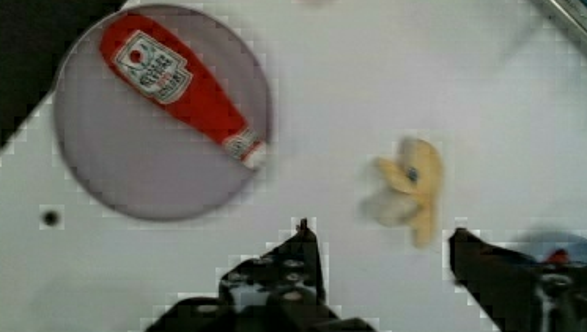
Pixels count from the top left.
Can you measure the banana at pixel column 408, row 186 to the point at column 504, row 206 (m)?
Approx. 0.120 meters.
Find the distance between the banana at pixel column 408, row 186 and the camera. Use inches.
Approx. 23.1 inches.
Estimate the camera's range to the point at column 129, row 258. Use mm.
Approx. 573 millimeters.
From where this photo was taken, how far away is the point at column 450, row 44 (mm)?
Approx. 595 millimeters.
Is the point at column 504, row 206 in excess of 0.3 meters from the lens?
Yes.
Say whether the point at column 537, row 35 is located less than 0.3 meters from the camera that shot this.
No.
